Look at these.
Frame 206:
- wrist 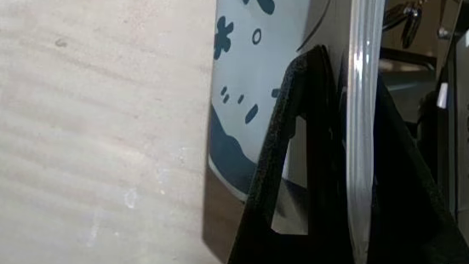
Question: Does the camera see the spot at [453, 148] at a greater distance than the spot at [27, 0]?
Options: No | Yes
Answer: Yes

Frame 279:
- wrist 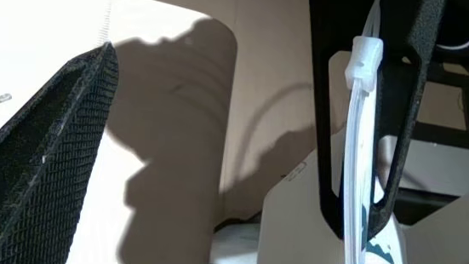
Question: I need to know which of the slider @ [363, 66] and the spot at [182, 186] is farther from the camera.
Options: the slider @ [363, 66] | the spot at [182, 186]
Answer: the spot at [182, 186]

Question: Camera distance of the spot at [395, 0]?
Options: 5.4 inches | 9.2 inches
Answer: 5.4 inches

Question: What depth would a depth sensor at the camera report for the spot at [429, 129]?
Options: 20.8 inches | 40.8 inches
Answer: 20.8 inches

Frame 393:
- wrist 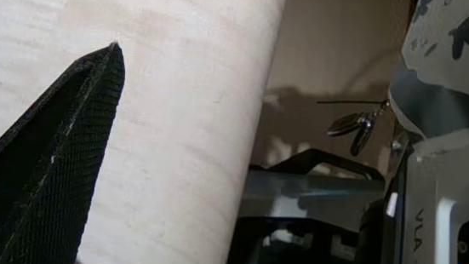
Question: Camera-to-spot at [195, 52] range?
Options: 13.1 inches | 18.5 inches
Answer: 13.1 inches

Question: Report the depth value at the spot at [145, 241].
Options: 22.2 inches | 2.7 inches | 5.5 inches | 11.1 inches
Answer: 11.1 inches

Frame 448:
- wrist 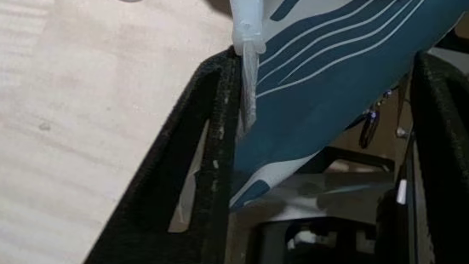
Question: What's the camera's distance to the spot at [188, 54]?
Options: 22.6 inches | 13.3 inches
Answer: 13.3 inches

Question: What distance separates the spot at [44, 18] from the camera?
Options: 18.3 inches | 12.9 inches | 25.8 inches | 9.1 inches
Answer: 12.9 inches

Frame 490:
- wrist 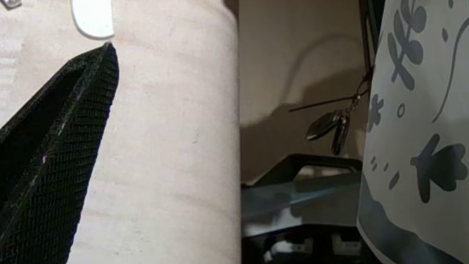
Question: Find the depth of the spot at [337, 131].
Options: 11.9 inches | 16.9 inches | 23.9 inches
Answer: 23.9 inches

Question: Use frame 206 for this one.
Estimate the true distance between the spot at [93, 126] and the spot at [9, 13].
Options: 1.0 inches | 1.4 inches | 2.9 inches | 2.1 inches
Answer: 2.9 inches

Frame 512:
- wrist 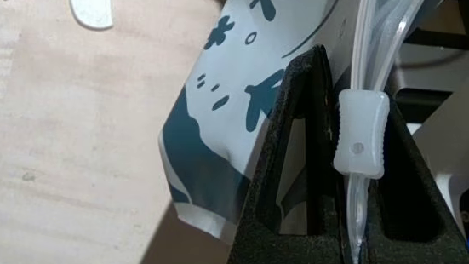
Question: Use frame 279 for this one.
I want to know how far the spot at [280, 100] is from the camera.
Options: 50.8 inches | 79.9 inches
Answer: 50.8 inches

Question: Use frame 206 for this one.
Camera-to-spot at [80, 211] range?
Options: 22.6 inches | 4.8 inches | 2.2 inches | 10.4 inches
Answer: 10.4 inches

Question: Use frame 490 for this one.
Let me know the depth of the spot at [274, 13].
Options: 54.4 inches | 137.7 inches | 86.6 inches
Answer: 54.4 inches

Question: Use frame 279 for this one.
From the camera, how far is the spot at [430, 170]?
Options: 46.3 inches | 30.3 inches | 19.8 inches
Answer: 19.8 inches

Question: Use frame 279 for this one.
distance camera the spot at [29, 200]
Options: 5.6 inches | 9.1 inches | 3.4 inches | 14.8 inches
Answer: 3.4 inches

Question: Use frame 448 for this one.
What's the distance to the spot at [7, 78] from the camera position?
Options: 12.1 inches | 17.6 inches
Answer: 12.1 inches

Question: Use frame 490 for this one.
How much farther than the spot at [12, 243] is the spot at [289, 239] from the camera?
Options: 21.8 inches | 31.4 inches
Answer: 31.4 inches

